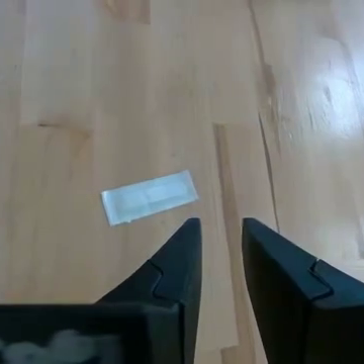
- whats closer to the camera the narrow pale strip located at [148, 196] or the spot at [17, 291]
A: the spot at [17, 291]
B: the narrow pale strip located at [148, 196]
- A: the spot at [17, 291]
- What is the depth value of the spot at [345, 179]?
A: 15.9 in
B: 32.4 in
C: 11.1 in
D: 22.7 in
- C: 11.1 in
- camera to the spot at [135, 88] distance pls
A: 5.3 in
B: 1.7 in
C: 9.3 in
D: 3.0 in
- C: 9.3 in
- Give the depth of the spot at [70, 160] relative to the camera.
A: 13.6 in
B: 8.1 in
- B: 8.1 in
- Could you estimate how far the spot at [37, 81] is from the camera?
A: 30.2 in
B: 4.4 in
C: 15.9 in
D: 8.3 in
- D: 8.3 in
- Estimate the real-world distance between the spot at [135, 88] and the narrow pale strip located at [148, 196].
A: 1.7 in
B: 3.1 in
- B: 3.1 in
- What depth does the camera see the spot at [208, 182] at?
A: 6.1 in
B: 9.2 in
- B: 9.2 in
